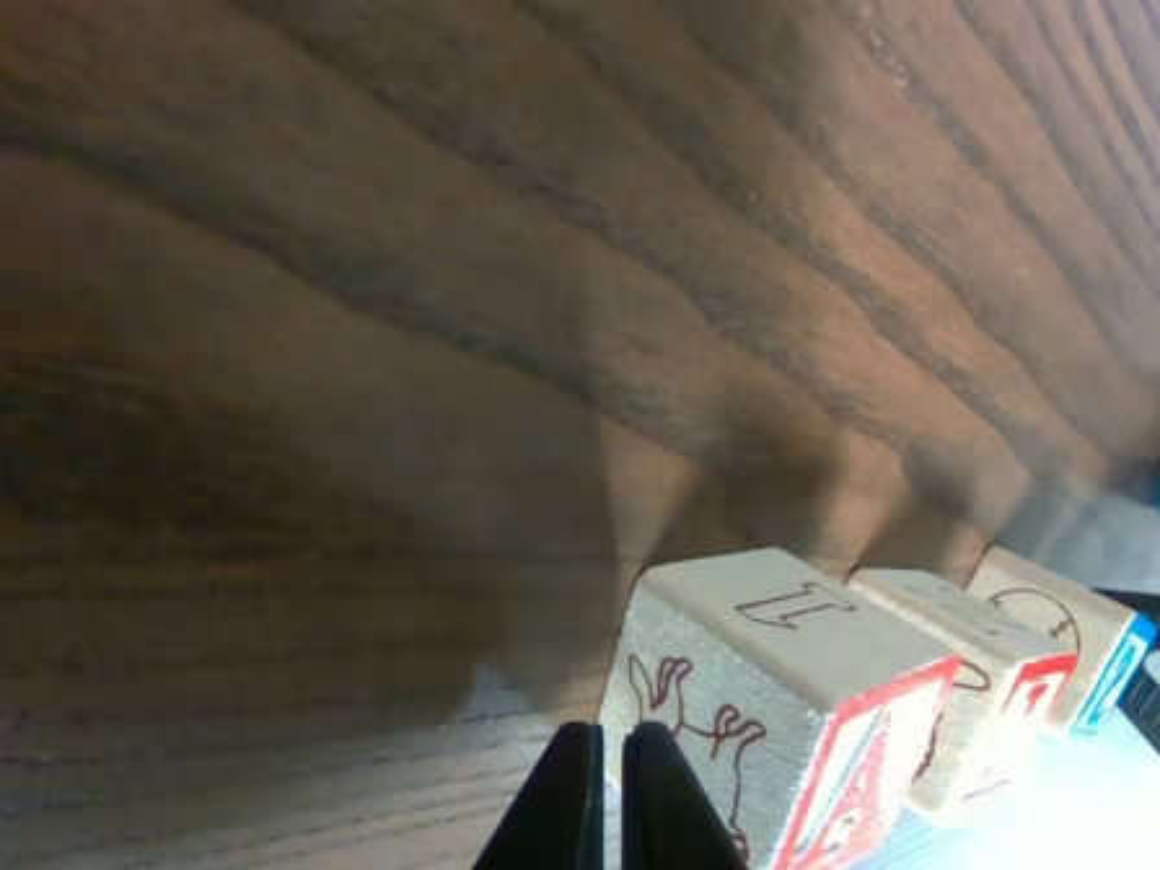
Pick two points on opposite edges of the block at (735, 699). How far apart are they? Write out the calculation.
Actual size ~ 4.3 cm
Endpoints: (622, 633), (901, 797)
Apparent size = sqrt((901 - 622)**2 + (797 - 633)**2) = 324 px
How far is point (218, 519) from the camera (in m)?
0.067
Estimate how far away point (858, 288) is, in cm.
11.3
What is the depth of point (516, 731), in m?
0.103
